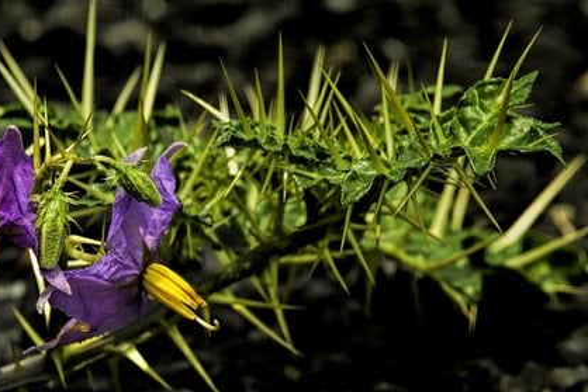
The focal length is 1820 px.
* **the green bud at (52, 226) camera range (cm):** 22.0
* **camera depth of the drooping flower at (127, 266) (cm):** 23.8
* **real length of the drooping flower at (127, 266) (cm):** 3.2
